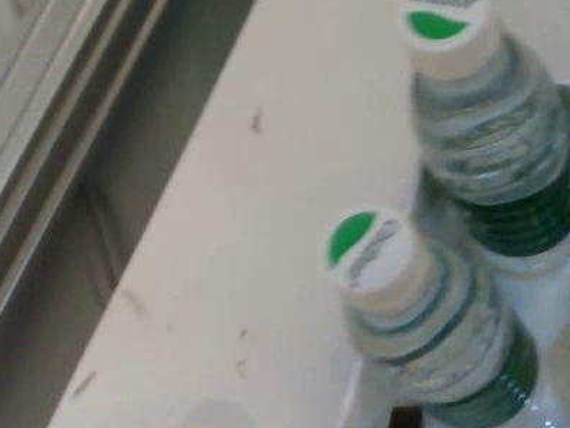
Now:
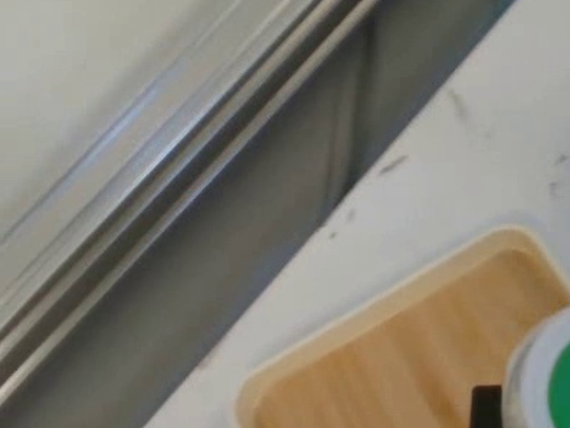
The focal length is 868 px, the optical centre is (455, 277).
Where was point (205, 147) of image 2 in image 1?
out of view
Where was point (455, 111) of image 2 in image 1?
[133, 310]
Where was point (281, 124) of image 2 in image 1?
[30, 326]
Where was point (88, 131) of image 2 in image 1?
out of view
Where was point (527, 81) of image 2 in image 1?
[195, 261]
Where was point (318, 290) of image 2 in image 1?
out of view
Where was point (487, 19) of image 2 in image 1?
hidden
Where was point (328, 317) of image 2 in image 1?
out of view
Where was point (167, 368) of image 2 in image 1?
out of view
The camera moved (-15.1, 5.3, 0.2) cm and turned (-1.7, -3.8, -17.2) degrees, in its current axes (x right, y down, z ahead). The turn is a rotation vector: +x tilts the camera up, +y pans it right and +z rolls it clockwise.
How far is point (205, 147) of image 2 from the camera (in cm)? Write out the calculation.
In image 1: out of view, so can't triangulate
Estimated depth: about 59.7 cm
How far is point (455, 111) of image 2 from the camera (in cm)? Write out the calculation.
In image 1: (133, 310)
Lens distortion: small
With the camera's turn undone = (133, 310) rotated by (1.7, 3.8, 17.2) degrees = (204, 198)
Disparity in x = 204 - 455 = -251 px
Pixels from centre = 204 - 455 = -251 px
Depth = (focal length * move right - pixels from centre * move ahead) / disparity = (868 * (-15.1) - (-251) * 0.2) / (-251) = (-13106.8 - (-50.2)) / (-251) = -13056.6 / (-251) = 52.0 cm
